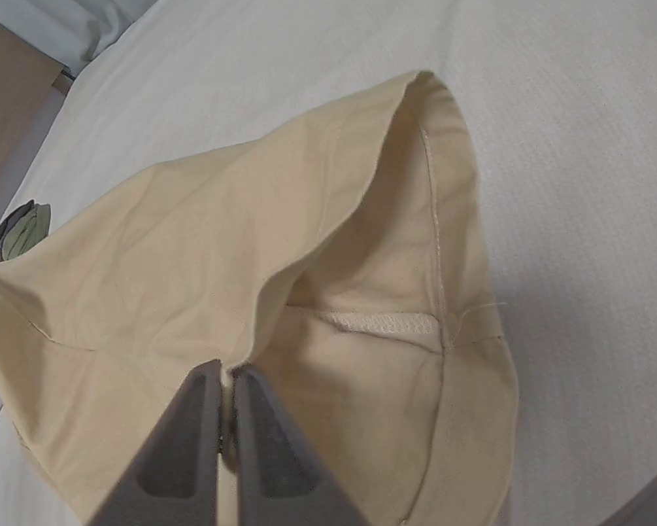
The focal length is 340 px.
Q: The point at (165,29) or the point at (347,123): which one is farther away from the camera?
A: The point at (165,29)
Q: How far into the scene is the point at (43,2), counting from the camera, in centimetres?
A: Approximately 66.1 cm
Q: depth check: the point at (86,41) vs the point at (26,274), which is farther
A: The point at (86,41)
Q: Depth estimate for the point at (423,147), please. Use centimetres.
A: Approximately 12.0 cm
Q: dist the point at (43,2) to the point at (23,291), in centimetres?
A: Approximately 126.0 cm
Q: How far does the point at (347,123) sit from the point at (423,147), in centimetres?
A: Approximately 3.1 cm
